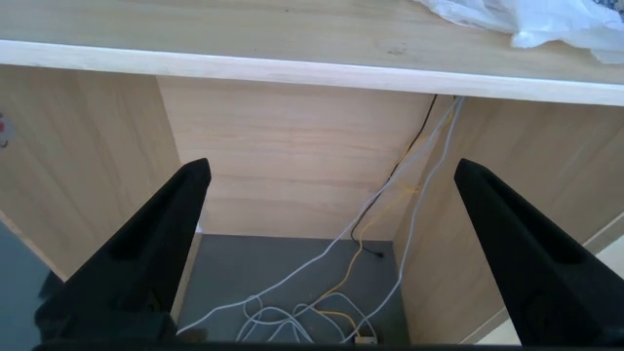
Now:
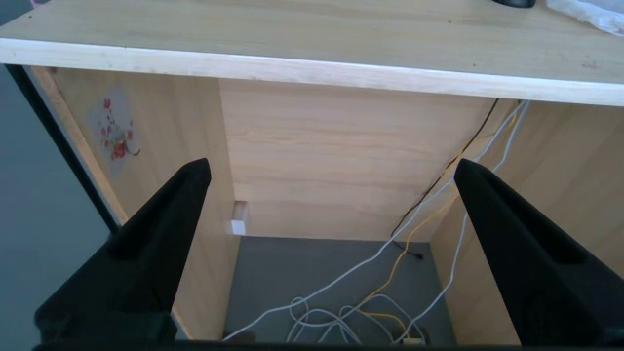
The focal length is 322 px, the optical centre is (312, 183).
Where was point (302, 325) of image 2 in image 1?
[254, 322]
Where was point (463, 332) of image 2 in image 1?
[415, 330]
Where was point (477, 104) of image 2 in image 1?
[418, 100]
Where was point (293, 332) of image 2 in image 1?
[245, 330]
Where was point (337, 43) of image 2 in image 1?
[130, 31]
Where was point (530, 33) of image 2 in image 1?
[349, 20]
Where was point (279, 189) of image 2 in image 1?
[232, 186]
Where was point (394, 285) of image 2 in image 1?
[351, 283]
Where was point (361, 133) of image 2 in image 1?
[304, 130]
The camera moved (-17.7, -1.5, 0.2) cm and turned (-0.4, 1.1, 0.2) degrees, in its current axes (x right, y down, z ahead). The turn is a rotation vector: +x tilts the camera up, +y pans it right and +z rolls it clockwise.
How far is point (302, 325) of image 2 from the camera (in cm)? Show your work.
In image 1: (254, 322)
Lens distortion: small
Corrected for the turn = (254, 322) rotated by (0.4, -1.1, -0.2) degrees = (248, 320)
Parallax in x = 248 − 302 = -54 px
Pixels from centre = 248 − 312 = -64 px
Depth = (focal length × move right − pixels from centre × move ahead) / parallax = (322 × (-17.7) − (-64) × 0.2) / (-54) = (-5699.4 − (-12.8)) / (-54) = -5686.6 / (-54) = 105.3 cm
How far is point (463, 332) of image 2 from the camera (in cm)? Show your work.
In image 1: (415, 330)
Lens distortion: small
Corrected for the turn = (415, 330) rotated by (0.4, -1.1, -0.2) degrees = (408, 326)
Parallax in x = 408 − 463 = -55 px
Pixels from centre = 408 − 312 = 96 px
Depth = (focal length × move right − pixels from centre × move ahead) / parallax = (322 × (-17.7) − 96 × 0.2) / (-55) = (-5699.4 − 19.2) / (-55) = -5718.6 / (-55) = 104.0 cm
